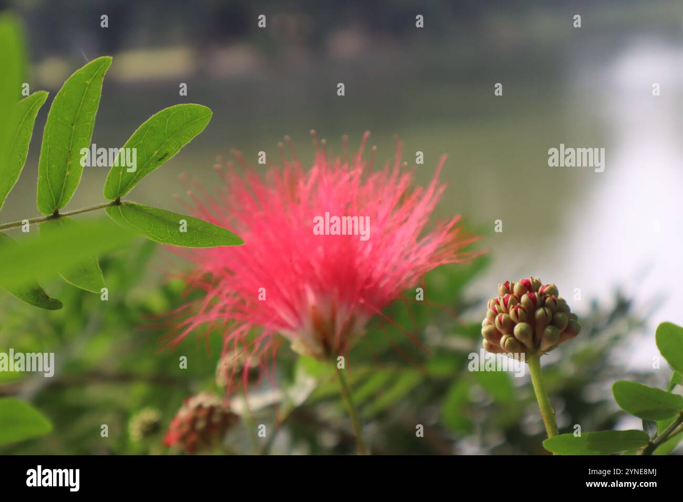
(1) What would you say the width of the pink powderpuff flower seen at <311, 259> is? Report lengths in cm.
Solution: 5.8
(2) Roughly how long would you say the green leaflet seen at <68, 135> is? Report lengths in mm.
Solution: 26
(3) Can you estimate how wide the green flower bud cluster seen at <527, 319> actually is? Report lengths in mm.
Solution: 14
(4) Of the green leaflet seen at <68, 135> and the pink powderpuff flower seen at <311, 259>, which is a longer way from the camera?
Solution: pink powderpuff flower
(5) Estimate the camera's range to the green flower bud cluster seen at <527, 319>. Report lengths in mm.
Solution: 158
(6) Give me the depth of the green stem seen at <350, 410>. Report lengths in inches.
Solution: 7.4
